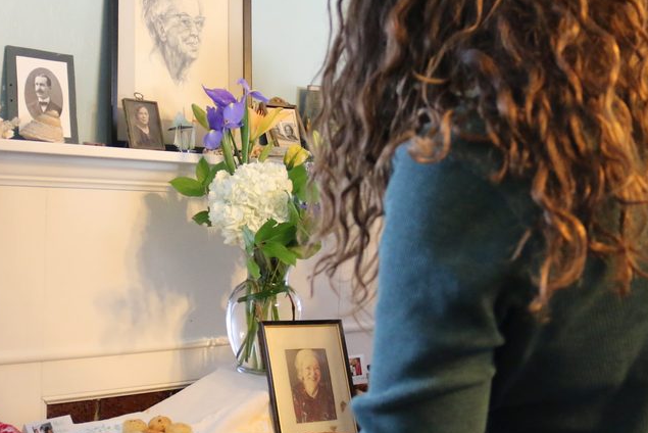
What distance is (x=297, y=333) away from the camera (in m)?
1.53

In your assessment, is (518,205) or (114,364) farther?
(114,364)

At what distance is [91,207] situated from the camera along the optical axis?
174 cm

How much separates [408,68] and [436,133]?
11 cm

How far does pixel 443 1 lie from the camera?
0.70m

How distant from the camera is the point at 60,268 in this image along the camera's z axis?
5.55 ft

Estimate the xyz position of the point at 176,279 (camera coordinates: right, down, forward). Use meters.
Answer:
(-0.34, 0.15, 1.88)

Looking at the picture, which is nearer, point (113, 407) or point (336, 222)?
point (336, 222)

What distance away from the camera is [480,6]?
67 cm

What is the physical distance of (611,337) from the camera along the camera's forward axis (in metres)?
0.66

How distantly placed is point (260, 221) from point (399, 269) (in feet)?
3.51

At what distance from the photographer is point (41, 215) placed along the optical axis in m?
1.66

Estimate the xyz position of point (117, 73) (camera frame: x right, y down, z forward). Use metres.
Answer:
(-0.48, -0.34, 1.91)

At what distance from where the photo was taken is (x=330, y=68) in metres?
0.84

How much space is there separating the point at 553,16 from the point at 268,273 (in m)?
1.18

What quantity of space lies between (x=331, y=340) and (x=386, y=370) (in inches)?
37.1

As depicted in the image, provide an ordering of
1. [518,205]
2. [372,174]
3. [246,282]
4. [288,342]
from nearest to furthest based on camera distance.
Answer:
1. [518,205]
2. [372,174]
3. [288,342]
4. [246,282]

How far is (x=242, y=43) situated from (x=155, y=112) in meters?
0.37

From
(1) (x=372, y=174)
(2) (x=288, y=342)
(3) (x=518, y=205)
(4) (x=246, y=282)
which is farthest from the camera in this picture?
(4) (x=246, y=282)

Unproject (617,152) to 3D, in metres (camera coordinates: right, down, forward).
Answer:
(0.22, -0.05, 0.63)

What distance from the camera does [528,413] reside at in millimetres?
697

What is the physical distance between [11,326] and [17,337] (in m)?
0.03

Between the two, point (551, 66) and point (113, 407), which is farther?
point (113, 407)
